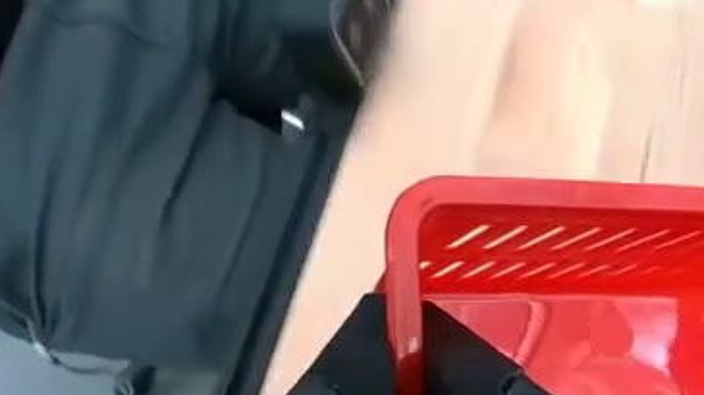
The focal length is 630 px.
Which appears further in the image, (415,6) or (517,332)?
(415,6)

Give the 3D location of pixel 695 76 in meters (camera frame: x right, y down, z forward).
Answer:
(0.127, -0.045, 0.235)

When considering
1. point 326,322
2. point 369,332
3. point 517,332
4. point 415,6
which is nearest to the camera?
point 369,332

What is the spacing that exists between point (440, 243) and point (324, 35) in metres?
0.151

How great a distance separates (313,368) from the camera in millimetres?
76

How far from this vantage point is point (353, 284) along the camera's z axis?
0.781 ft

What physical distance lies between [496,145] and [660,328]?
0.097m

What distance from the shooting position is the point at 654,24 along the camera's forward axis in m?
0.247

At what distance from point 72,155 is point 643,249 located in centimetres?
27.9

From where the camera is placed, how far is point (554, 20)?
0.850 feet

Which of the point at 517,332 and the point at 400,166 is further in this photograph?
the point at 400,166

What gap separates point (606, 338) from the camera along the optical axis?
0.168 meters

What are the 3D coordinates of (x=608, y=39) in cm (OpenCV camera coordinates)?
(10.1, -6.2, 24.9)

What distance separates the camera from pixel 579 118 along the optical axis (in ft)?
0.787

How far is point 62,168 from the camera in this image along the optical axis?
318mm

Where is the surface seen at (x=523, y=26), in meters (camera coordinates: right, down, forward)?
(0.071, -0.071, 0.261)

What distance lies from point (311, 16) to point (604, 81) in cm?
11.6

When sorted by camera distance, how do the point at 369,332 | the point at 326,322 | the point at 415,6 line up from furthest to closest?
the point at 415,6 → the point at 326,322 → the point at 369,332

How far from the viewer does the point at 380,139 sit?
25.9 cm

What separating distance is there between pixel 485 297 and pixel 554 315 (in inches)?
0.79

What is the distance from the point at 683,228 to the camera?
0.377ft

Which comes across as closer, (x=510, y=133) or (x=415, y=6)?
(x=510, y=133)

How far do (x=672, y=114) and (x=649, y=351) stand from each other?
0.102 meters
